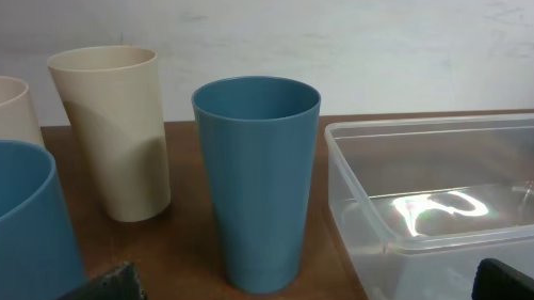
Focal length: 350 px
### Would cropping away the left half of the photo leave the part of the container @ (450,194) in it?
yes

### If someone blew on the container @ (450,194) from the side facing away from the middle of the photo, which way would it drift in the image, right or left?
left

